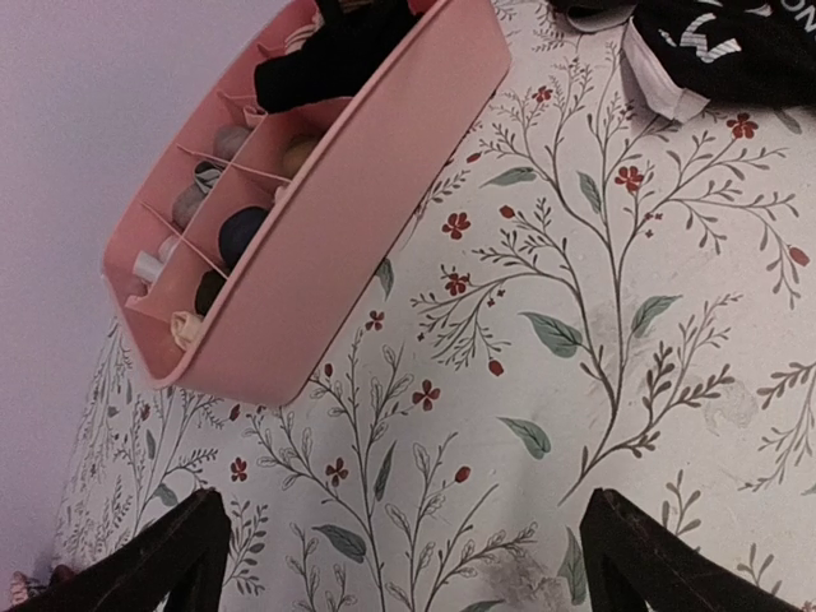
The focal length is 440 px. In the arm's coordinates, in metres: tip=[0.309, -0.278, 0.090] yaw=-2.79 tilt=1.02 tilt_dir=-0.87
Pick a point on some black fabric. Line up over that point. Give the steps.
Black fabric: pixel (341, 56)
Spot straight below the gripper: (509, 512)
Error right in the picture ≈ -0.039 m
Error up in the picture ≈ 0.214 m
Picture right, in the arm's axes = (cos(yaw), sin(yaw)) = (cos(-2.79), sin(-2.79)) = (-0.939, -0.344)
Picture up, in the arm's axes = (-sin(yaw), cos(yaw)) = (0.344, -0.939)
Move = error right × picture right + error up × picture up = -0.039 × (-0.939, -0.344) + 0.214 × (0.344, -0.939) = (0.110, -0.188) m
Target = tip + move = (0.309, -0.278) + (0.110, -0.188) = (0.419, -0.466) m
Distance to move = √(0.110² + (-0.188)²) = 0.218 m
Already lined up (within 0.02 m)? 0.218 ≥ 0.02, so no
